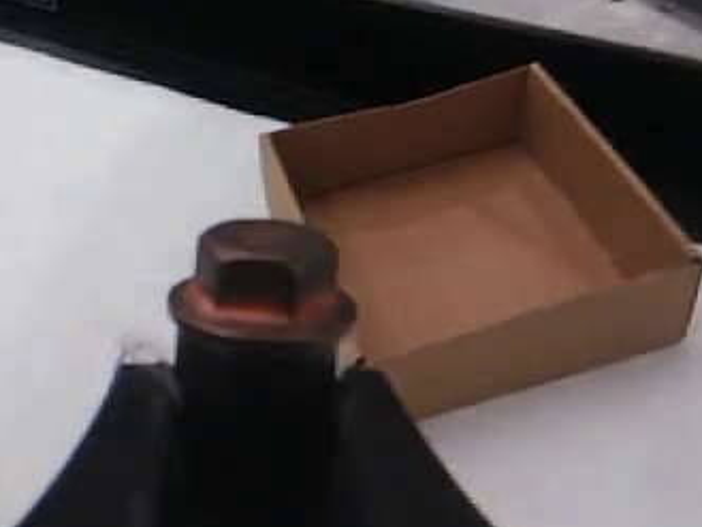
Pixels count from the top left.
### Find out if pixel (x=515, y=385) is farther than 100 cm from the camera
nope

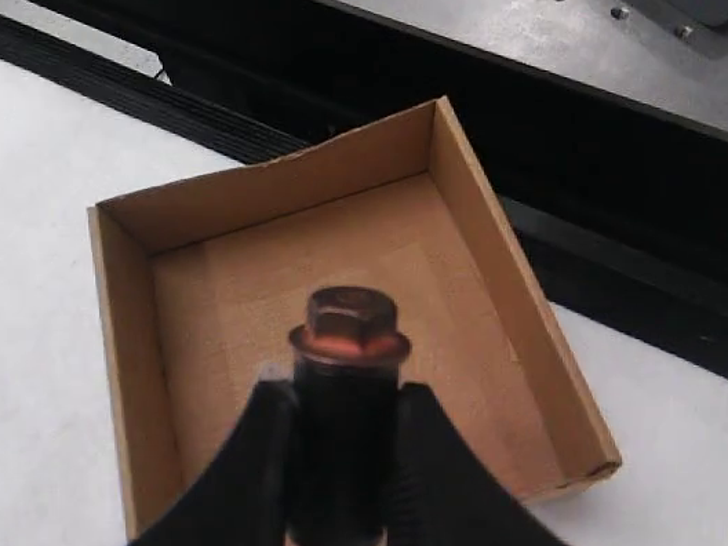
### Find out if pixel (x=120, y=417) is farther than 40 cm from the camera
nope

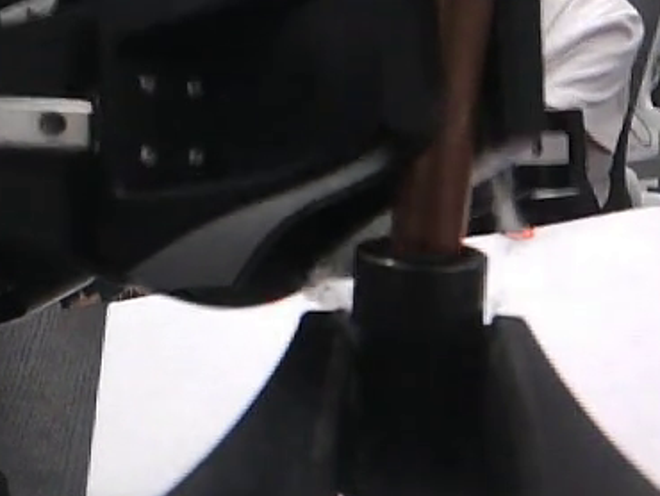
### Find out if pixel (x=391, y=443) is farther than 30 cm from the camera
nope

